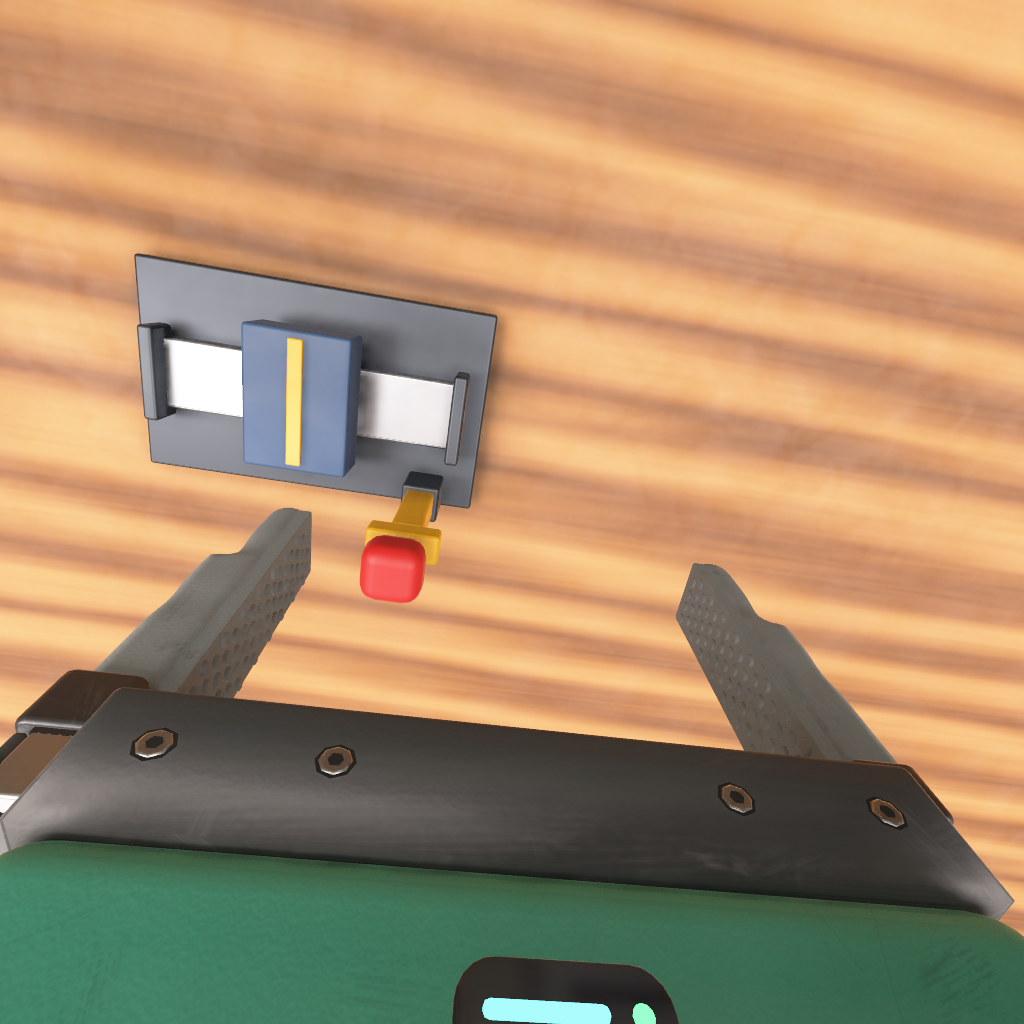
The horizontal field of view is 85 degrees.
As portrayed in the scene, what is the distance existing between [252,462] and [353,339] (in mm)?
89

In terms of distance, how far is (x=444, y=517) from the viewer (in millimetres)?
373

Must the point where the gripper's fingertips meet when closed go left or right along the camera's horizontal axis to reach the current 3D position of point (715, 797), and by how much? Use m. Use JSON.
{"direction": "right", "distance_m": 0.028}

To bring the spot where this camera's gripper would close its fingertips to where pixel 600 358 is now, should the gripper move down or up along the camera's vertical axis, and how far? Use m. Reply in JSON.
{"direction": "up", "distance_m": 0.109}

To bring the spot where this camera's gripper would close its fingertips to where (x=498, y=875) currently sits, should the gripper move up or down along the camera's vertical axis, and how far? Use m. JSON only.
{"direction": "down", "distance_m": 0.022}

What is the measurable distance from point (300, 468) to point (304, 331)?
7.4 centimetres

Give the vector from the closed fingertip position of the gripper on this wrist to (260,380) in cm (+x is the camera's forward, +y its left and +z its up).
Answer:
(12.6, 12.9, 8.5)

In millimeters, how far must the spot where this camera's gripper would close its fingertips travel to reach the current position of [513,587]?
233

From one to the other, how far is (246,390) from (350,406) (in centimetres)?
5.3

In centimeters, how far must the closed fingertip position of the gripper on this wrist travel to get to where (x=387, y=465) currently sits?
20.1

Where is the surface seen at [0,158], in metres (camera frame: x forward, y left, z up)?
(0.293, 0.271, 0.187)

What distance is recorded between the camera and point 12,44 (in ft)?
0.903

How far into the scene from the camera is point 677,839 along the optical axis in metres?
0.064

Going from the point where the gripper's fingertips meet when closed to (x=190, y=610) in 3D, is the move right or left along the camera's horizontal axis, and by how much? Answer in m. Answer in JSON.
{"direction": "left", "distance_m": 0.059}

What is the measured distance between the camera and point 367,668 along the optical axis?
418 mm

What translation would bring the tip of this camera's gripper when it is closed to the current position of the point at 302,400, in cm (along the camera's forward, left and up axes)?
(13.0, 10.9, 7.5)

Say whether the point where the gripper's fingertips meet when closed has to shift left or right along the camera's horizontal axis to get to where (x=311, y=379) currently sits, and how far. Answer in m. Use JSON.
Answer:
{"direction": "left", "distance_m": 0.103}

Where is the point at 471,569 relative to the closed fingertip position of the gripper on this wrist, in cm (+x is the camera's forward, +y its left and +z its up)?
(22.4, 2.6, -2.4)

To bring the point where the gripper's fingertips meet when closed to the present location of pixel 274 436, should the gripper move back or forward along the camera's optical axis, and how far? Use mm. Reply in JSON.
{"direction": "forward", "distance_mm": 137}

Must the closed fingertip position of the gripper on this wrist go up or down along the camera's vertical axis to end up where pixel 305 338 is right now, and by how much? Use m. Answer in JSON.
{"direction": "up", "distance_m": 0.105}
